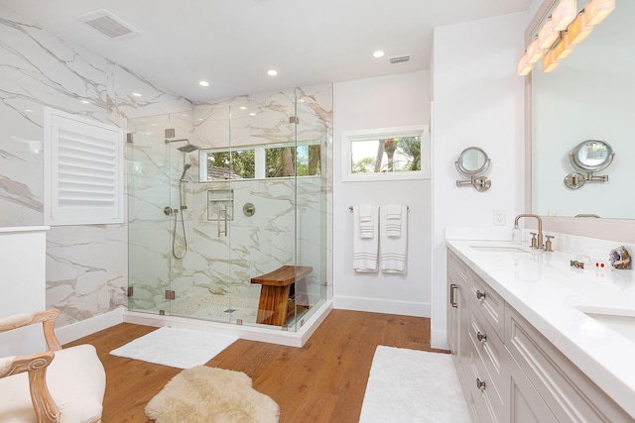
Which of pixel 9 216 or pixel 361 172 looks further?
pixel 361 172

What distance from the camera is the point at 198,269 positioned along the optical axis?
3.35 meters

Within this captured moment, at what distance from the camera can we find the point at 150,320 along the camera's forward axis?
2881mm

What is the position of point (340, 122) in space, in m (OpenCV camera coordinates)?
(0.28, -1.06, 3.42)

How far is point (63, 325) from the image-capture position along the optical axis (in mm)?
2475

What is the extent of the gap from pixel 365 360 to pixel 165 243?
2478 mm

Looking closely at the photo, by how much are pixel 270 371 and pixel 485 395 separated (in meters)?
1.39

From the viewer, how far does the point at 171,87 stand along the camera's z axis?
142 inches

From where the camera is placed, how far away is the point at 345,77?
331 cm

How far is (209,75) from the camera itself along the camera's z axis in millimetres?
3305

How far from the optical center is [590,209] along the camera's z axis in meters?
1.52

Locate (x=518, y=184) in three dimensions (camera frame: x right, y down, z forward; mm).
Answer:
(1576, -210, 2264)

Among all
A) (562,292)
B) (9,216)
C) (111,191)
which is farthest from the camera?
(111,191)

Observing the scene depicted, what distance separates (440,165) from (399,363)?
1586mm

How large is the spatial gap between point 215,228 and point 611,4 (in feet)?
10.9

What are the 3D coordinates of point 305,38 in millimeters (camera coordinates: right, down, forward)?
(-111, -1557, 2588)

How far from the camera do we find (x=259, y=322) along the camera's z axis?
2691 mm

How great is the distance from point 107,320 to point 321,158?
2752 millimetres

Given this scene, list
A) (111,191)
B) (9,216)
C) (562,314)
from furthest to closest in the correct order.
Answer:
(111,191), (9,216), (562,314)

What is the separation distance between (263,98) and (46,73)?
2082mm

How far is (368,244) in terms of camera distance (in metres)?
3.25

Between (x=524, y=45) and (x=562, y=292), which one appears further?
(x=524, y=45)

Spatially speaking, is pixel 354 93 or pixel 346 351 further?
pixel 354 93
